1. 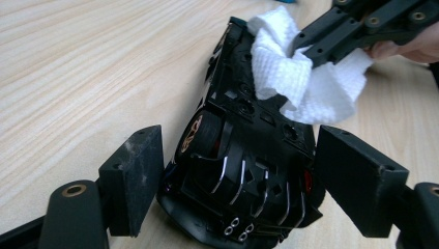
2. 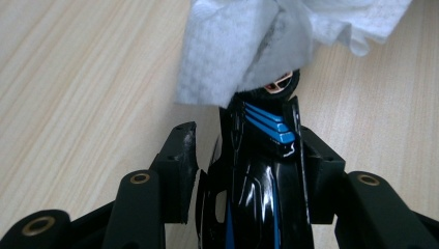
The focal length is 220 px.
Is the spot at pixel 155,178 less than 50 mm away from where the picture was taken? no
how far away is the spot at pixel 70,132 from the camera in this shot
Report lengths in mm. about 142 mm
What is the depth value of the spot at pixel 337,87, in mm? about 139 mm
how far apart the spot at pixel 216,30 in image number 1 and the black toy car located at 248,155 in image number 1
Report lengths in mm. about 168 mm
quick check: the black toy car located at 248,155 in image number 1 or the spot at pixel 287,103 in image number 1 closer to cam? the black toy car located at 248,155 in image number 1
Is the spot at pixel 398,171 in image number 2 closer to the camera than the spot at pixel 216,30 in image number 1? yes
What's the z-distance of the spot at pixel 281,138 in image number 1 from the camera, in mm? about 94 mm
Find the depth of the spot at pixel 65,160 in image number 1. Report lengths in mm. about 109 mm
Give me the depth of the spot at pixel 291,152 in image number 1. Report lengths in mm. about 91 mm
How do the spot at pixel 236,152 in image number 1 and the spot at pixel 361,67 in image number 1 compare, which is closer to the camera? the spot at pixel 236,152 in image number 1
